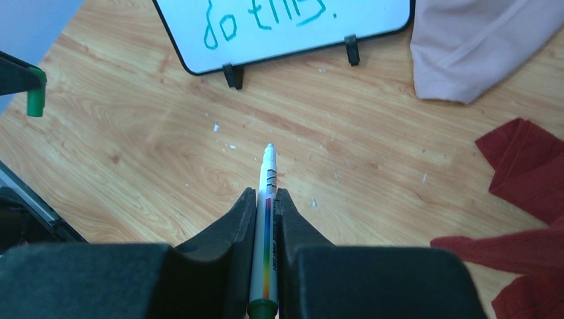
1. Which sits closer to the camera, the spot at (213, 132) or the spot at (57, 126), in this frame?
the spot at (213, 132)
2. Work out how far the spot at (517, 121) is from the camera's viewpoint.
approx. 27.1 centimeters
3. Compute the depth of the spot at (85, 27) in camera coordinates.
approx. 57.3 centimeters
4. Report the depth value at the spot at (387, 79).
approx. 33.5 centimeters
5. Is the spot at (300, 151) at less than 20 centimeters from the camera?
no
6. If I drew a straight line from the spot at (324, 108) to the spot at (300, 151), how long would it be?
approx. 6.2 centimeters
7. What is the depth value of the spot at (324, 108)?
approx. 34.9 centimeters
